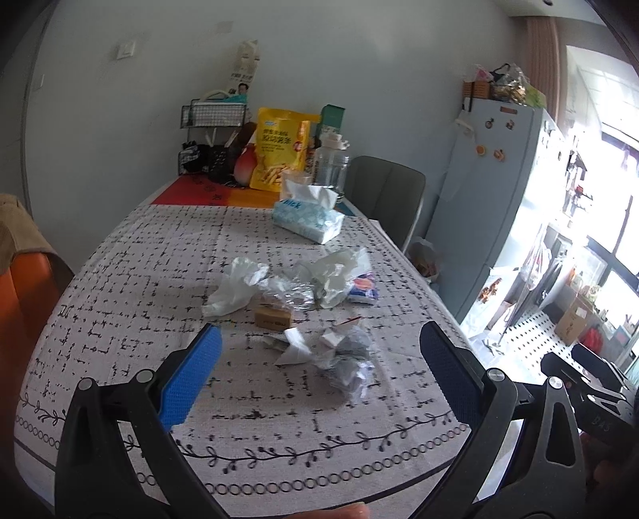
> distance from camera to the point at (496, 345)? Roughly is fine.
134 cm.
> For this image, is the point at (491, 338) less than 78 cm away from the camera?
No.
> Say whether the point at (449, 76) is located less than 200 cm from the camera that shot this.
Yes.
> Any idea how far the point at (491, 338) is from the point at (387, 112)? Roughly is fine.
166 cm.
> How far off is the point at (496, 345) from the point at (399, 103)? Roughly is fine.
169 cm.
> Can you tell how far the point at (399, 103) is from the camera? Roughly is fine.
102 cm.
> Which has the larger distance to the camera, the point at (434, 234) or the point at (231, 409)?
The point at (434, 234).
